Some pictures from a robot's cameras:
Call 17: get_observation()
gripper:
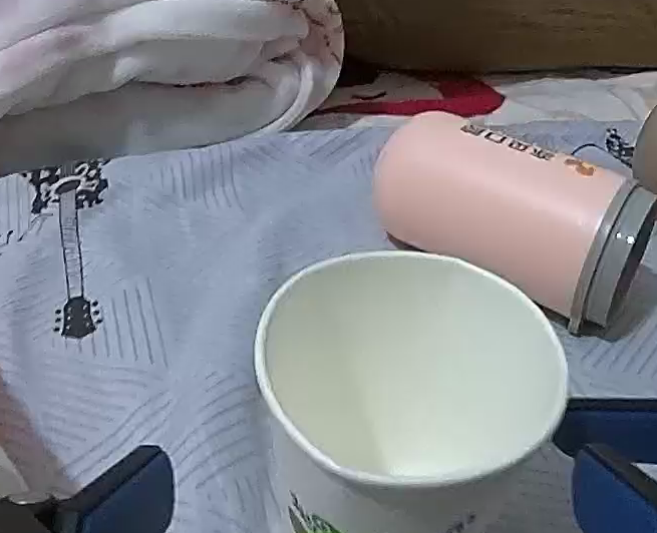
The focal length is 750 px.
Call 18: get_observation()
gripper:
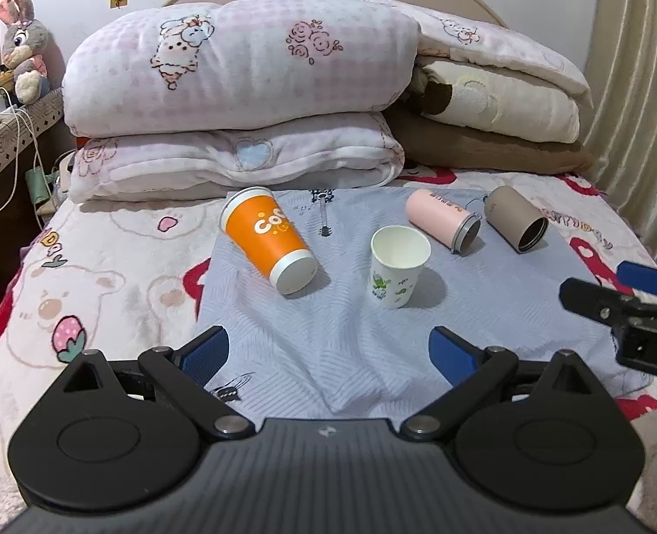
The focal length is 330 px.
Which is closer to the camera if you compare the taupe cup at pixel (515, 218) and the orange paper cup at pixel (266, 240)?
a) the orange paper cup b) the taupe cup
a
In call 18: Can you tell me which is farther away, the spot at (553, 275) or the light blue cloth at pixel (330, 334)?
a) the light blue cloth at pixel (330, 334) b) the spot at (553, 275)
b
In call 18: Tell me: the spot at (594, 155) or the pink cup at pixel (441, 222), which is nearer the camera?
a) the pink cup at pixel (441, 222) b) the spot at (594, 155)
a
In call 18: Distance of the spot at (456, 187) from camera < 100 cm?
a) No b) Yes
b
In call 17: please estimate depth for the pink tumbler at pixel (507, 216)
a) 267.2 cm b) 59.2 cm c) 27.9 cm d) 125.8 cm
c
